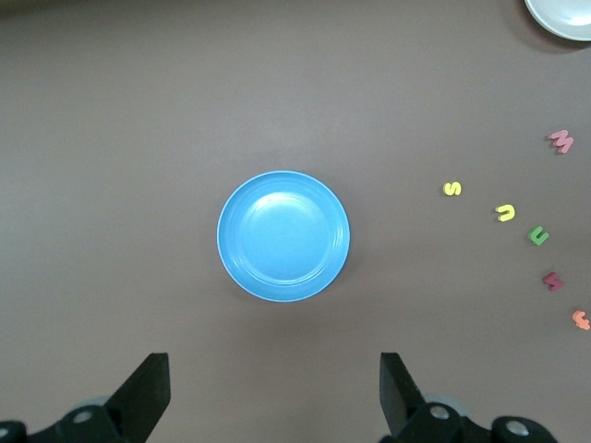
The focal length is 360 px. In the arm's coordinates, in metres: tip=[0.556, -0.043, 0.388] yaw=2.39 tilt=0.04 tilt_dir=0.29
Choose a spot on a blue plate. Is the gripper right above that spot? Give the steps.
Blue plate: pixel (283, 225)
Going straight down, the gripper lands at: (296, 235)
Offset right in the picture ~ -0.019 m
Offset up in the picture ~ 0.016 m
Picture right, in the arm's axes = (cos(yaw), sin(yaw)) = (cos(2.39), sin(2.39)) = (-0.731, 0.683)
Picture up, in the arm's axes = (-sin(yaw), cos(yaw)) = (-0.683, -0.731)
Move = offset right * picture right + offset up * picture up = -0.019 * (-0.731, 0.683) + 0.016 * (-0.683, -0.731) = (0.003, -0.025) m
New position = tip + move = (0.556, -0.043) + (0.003, -0.025) = (0.559, -0.068) m
Distance to move = sqrt(0.003**2 + (-0.025)**2) = 0.025 m
Lined up (within 0.02 m)? 0.025 >= 0.02, so no
